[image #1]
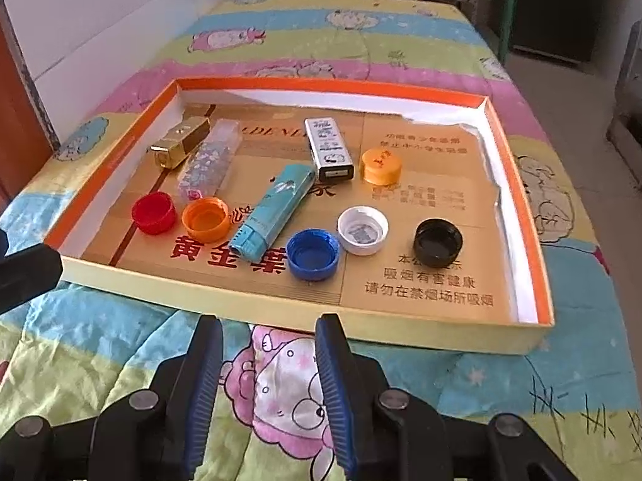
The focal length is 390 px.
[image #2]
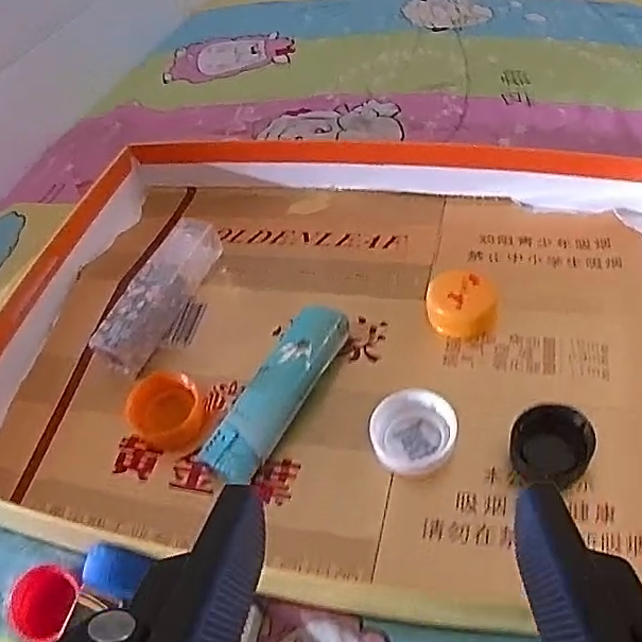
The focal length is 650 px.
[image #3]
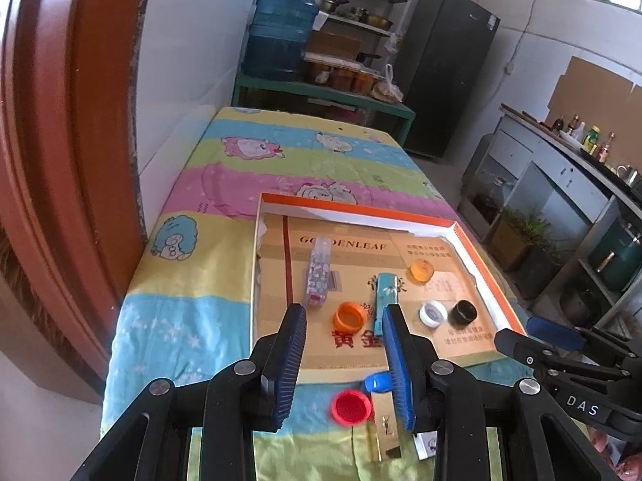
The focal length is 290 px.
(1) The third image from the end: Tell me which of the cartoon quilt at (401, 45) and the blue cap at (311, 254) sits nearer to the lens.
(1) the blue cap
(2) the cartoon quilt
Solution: (1) the blue cap
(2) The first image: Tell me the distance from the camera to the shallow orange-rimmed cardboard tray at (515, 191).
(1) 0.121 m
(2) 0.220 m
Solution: (2) 0.220 m
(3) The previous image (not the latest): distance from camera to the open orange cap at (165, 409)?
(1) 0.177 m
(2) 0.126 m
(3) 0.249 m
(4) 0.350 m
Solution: (3) 0.249 m
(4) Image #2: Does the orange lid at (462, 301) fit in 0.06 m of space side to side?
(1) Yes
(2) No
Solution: (1) Yes
